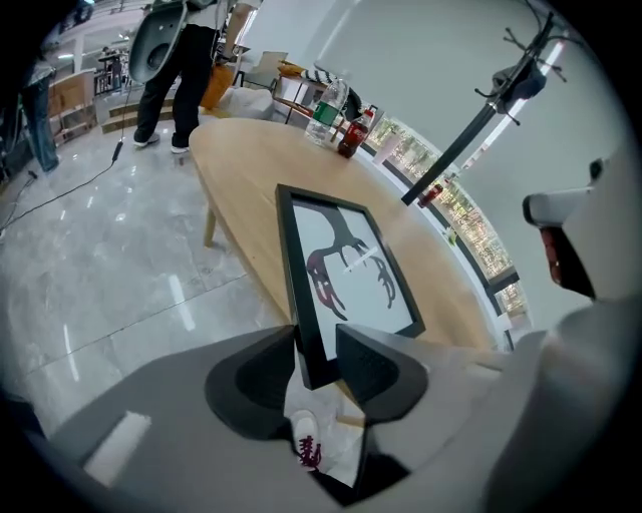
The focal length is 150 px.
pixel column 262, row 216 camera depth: 151 millimeters
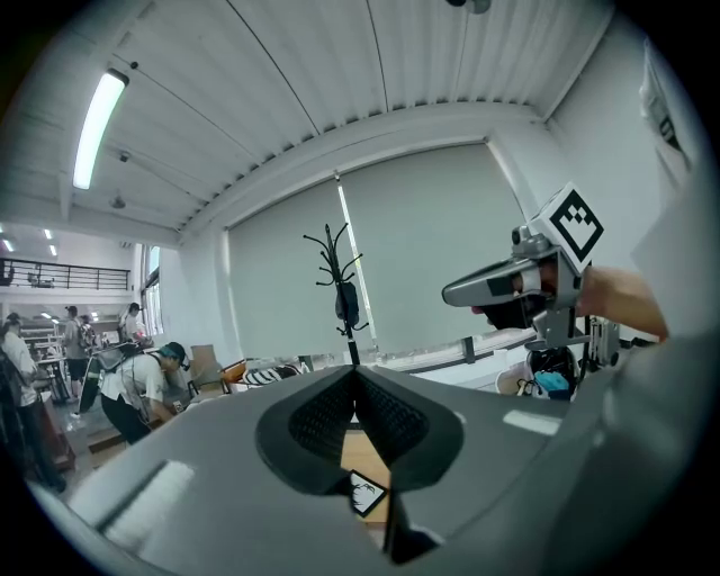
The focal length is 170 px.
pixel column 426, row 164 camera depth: 1417 millimeters
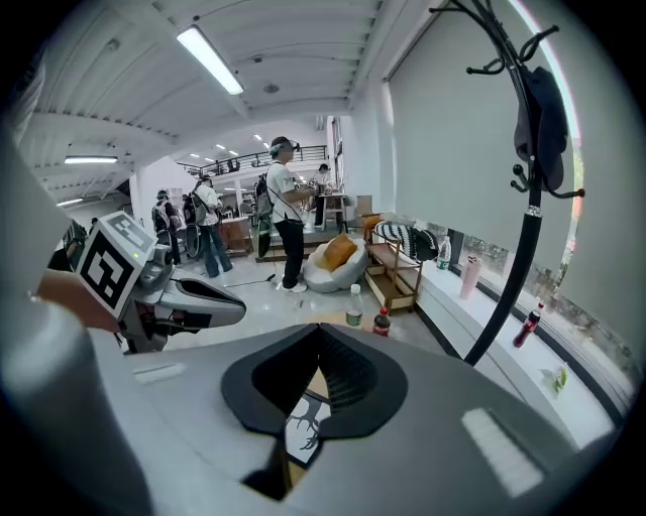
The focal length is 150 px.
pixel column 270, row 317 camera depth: 1309 millimeters
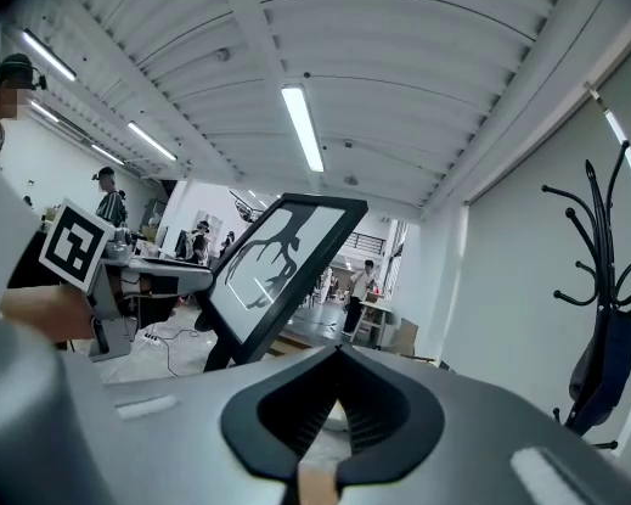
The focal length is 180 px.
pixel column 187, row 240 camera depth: 2998 millimeters
